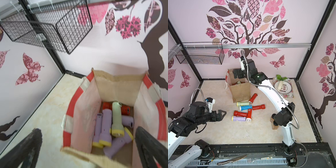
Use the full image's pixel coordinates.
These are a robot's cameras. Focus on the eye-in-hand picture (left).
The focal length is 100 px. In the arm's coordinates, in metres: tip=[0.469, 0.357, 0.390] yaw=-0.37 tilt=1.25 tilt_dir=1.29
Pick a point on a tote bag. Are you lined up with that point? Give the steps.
Tote bag: at (116, 88)
Spot straight below the gripper: (106, 156)
Gap right in the picture ≈ 0.054 m
Gap up in the picture ≈ 0.193 m
Picture right, in the arm's axes = (cos(yaw), sin(yaw)) = (cos(-0.37), sin(-0.37)) = (0.932, -0.362)
Picture up, in the arm's axes = (-sin(yaw), cos(yaw)) = (0.362, 0.932)
Move = gap right × picture right + gap up × picture up = 0.054 × (0.932, -0.362) + 0.193 × (0.362, 0.932) = (0.120, 0.160) m
Target = tip + move = (0.469, 0.357) + (0.120, 0.160) = (0.589, 0.517) m
Distance to move = √(0.120² + 0.160²) = 0.200 m
Lined up (within 0.02 m)? 0.200 ≥ 0.02, so no
